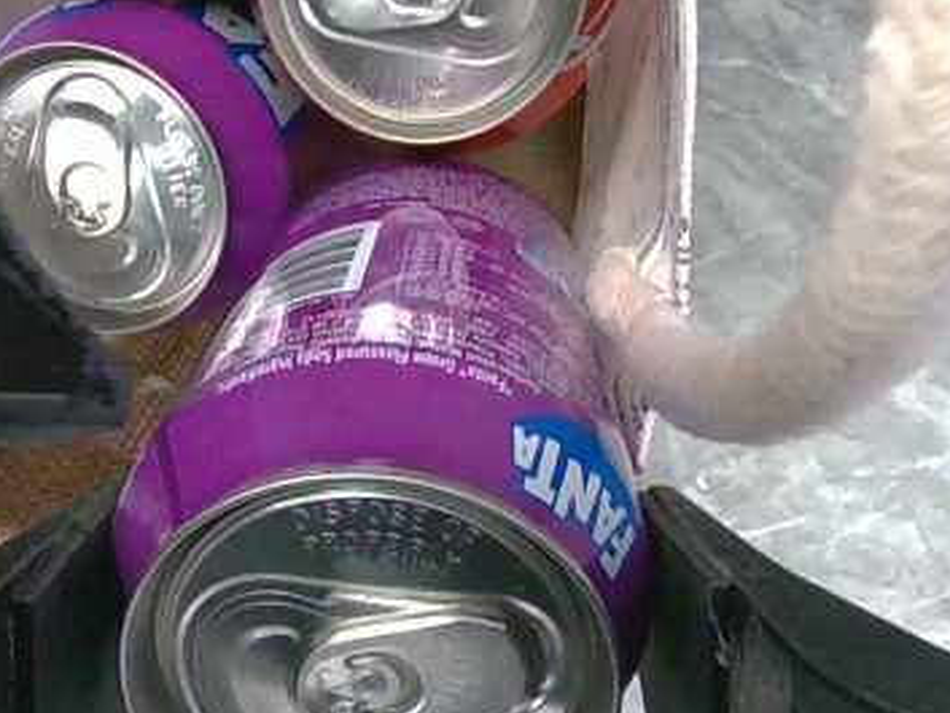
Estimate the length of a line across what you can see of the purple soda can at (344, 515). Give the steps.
True size ≈ 5.8 cm
Opposite edges: (117, 515), (639, 515)
Size in pixels = 639 - 117 = 522 px
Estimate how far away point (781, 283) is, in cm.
30.1
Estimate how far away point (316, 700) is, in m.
0.114
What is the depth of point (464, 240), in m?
0.146
